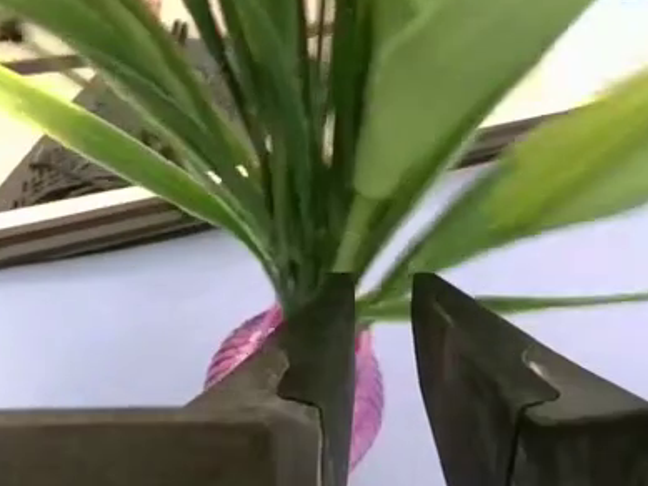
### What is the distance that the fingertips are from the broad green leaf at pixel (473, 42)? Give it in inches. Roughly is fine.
2 inches

